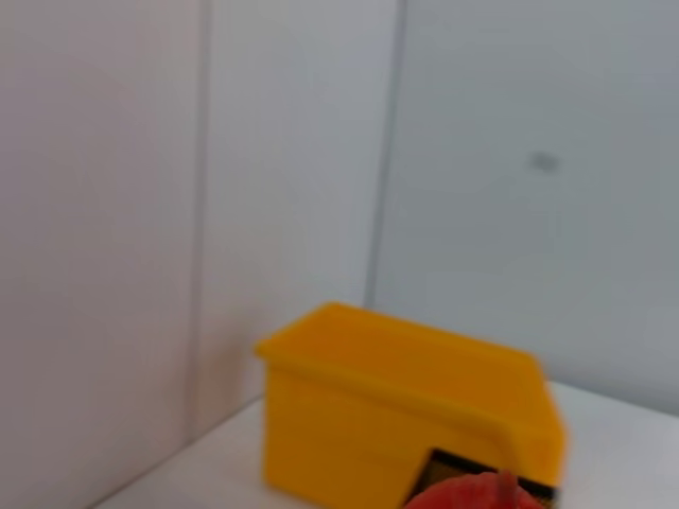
1. Do you think the yellow bin at [403, 419] or the spot at [220, 102] is closer to the camera?
The yellow bin at [403, 419].
2. So how far away from us is the spot at [404, 180] in this picture? In centimeters, please.
About 85.6 cm.
3. Which is further into the scene, the spot at [58, 126] or the spot at [595, 76]?
The spot at [595, 76].
4. Tell me the distance from the viewpoint to the spot at [351, 63]. In centimeters, please.
About 70.7 cm.
5. What depth does the camera see the spot at [435, 165] at? In centimeters, please.
About 83.7 cm.
